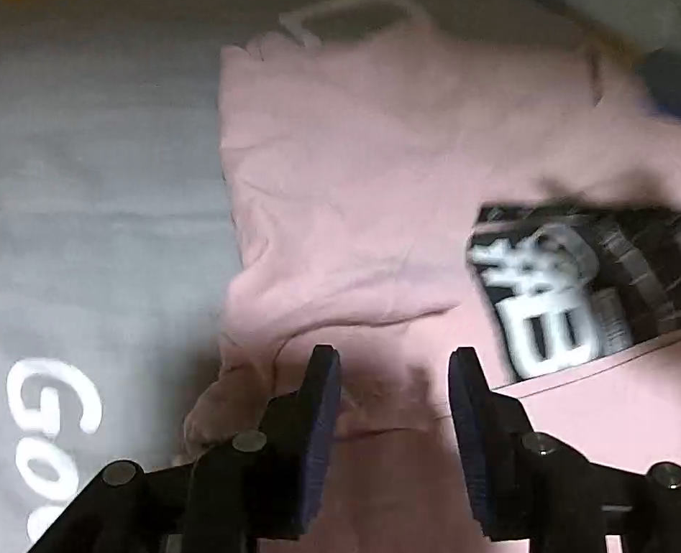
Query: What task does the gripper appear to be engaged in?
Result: Handling a garment, possibly folding it.
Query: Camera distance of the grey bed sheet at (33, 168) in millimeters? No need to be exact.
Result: 176 millimetres.
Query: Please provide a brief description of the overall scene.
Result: A pink garment with a black and white graphic panel lies partly folded on a grey fabric surface that bears white lettering. The two dark fingers of a gripper extend into view from the bottom, positioned over the garment. The image is somewhat blurry.
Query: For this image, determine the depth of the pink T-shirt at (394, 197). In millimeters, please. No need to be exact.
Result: 196 millimetres.
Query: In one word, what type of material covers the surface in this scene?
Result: Fabric
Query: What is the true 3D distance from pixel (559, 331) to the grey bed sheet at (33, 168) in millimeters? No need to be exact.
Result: 266 millimetres.
